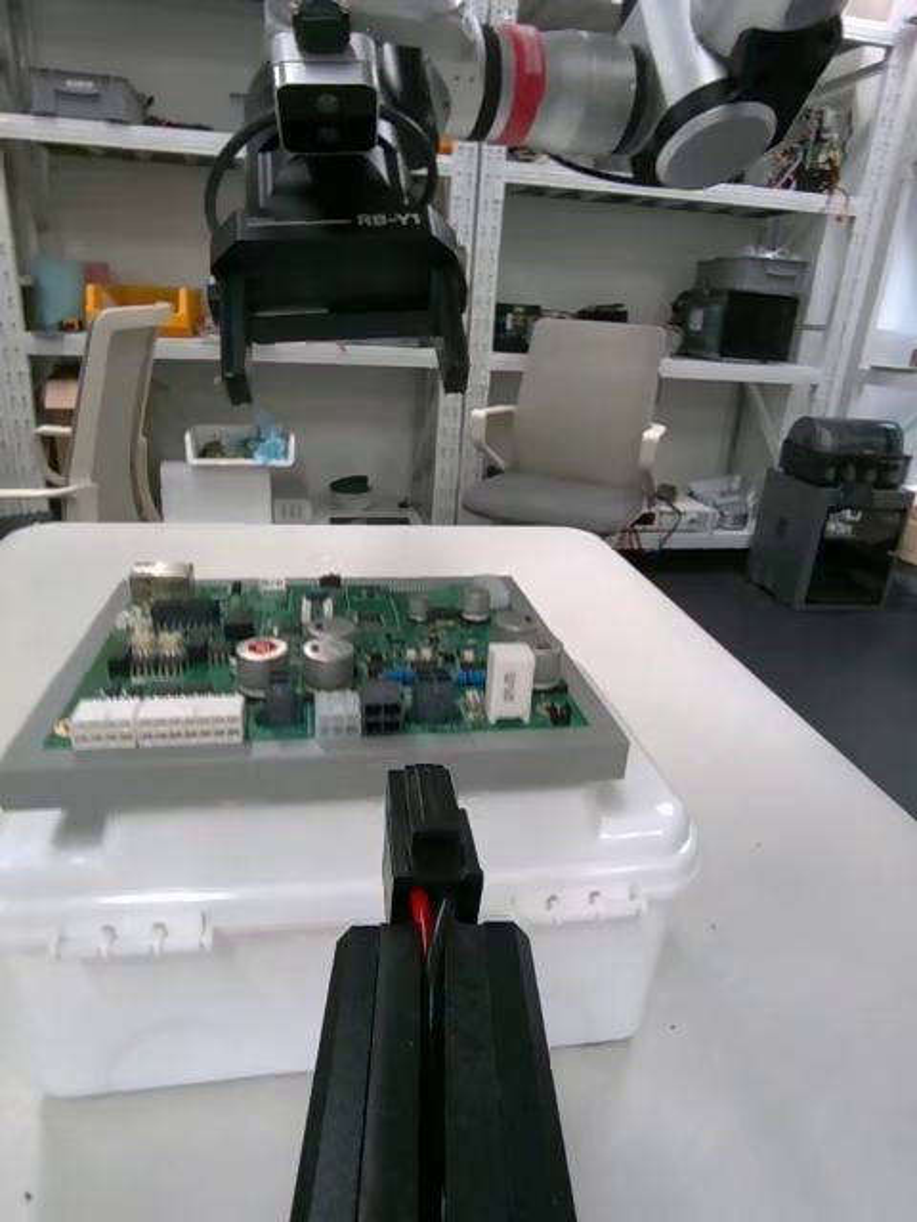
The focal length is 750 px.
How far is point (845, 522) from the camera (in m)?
2.870
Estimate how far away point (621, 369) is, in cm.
239.4
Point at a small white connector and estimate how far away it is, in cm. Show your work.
Position in the image: (333, 715)
Edge pixels: (316, 716), (360, 716)
Span in the image = 360 - 316 = 44 px
Physical span: about 1.4 cm
Distance = focal length * physical span / span in the image = 750 * 1.4 / 44 = 23.9 cm
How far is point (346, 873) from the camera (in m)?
0.246
